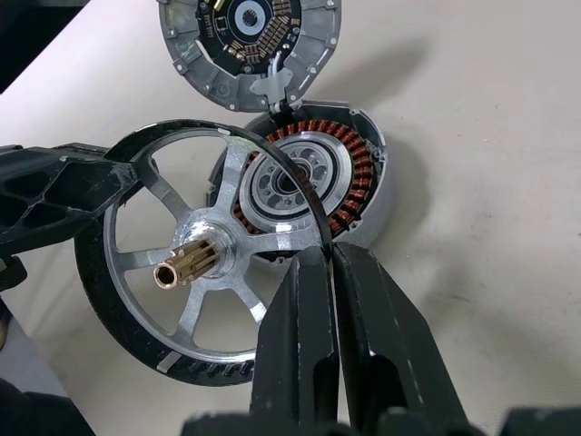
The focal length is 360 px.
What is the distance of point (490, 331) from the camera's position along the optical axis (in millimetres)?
125

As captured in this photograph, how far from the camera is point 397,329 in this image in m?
0.065

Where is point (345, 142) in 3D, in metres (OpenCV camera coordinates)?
(0.027, -0.036, 0.167)

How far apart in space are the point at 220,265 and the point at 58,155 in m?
0.058

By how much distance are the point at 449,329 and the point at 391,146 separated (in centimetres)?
9.1

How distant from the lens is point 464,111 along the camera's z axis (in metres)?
0.168

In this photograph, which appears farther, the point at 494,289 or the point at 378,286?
the point at 494,289

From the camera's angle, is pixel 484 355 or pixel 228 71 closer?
pixel 484 355

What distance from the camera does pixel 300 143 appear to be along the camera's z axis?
0.574 feet

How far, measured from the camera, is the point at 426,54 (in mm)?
195

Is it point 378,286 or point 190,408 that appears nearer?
point 378,286

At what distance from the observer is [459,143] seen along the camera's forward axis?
16.1cm

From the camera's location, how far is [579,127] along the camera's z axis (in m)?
0.142

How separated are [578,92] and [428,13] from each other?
9.9cm

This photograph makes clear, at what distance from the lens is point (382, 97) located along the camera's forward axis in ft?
0.635

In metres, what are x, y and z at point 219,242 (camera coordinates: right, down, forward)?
(-0.021, 0.007, 0.108)

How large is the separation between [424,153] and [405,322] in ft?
0.391
